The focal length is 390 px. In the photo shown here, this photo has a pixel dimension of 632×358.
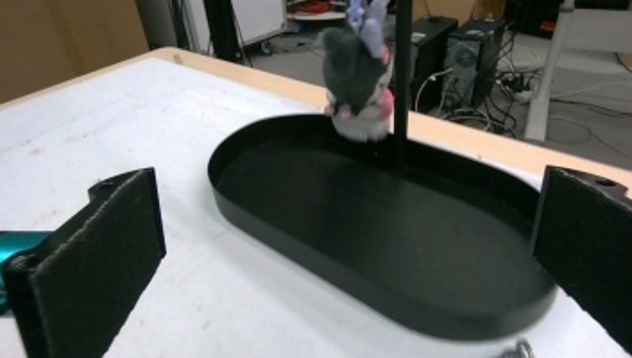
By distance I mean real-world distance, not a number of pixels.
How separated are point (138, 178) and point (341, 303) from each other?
0.20 m

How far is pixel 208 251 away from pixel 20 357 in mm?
133

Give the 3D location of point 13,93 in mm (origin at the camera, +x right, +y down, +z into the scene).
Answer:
(-1368, -384, 1692)

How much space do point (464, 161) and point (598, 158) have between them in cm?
144.6

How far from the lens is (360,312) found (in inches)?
10.06

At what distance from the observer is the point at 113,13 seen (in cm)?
182.3

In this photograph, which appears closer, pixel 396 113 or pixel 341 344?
pixel 341 344

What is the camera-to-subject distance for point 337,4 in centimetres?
288.2

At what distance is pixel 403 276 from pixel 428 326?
0.150 ft

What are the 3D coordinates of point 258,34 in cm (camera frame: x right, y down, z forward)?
(-38.6, -97.0, 257.5)

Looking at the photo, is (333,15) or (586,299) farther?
(333,15)

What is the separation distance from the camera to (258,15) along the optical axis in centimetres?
251.7

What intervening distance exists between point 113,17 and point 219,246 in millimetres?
1959

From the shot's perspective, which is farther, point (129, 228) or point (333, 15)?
point (333, 15)

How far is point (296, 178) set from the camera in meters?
0.37

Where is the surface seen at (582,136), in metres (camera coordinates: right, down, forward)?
(1.066, -0.169, 1.574)

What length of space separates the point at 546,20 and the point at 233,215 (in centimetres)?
286.5

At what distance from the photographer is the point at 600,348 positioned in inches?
8.99

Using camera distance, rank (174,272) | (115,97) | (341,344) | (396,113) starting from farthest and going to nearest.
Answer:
(115,97)
(396,113)
(174,272)
(341,344)

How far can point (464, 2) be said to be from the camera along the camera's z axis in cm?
230.3

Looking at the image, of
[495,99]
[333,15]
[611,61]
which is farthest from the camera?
[333,15]

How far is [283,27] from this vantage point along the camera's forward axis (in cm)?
273.1

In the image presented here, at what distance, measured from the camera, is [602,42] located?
151.4 centimetres
